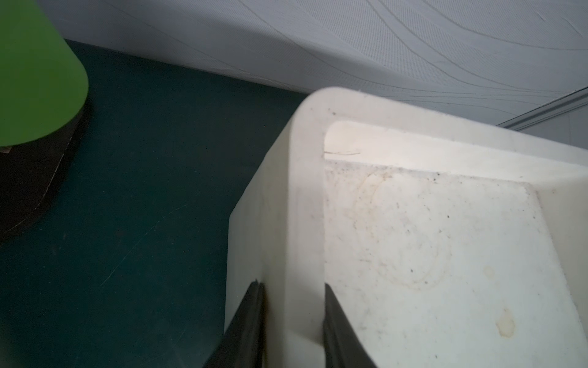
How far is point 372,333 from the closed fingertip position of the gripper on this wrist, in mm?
60

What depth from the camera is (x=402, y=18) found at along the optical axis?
310 mm

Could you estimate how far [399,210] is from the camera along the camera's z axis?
13.8cm

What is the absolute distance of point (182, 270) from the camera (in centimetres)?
28.2

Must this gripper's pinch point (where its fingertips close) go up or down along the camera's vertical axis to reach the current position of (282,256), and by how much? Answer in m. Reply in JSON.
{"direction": "up", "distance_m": 0.023}

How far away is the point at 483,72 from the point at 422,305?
490mm

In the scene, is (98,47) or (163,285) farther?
(98,47)

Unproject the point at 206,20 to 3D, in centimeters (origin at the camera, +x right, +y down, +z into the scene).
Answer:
(-12.7, -22.2, 30.7)

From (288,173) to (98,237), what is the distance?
0.312 meters

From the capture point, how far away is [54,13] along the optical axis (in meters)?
0.292

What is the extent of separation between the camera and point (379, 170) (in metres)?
0.139

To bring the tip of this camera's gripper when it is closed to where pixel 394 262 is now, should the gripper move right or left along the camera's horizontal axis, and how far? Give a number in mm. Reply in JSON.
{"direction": "right", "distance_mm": 64}

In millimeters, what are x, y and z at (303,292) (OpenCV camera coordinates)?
(4, 38, 73)

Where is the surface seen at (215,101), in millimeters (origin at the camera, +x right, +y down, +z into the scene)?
(-135, -129, 365)

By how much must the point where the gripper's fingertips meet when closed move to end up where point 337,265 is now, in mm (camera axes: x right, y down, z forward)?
(27, -3, 25)

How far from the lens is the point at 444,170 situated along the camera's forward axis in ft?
0.492

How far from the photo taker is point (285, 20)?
12.17 inches

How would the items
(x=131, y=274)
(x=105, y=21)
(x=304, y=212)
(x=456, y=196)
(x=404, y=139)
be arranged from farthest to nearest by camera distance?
(x=105, y=21) > (x=131, y=274) > (x=456, y=196) > (x=404, y=139) > (x=304, y=212)

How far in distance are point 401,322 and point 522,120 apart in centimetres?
72.8

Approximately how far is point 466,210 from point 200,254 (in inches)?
12.07

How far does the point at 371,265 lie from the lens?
12.5 centimetres

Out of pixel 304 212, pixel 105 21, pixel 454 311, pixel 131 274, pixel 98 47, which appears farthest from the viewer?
pixel 98 47

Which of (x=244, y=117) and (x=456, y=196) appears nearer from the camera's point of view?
(x=456, y=196)

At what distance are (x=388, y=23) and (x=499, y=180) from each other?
0.881 feet

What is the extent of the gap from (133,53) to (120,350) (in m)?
0.402

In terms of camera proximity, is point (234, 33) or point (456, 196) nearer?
point (456, 196)

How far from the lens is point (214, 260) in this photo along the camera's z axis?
29.8 centimetres
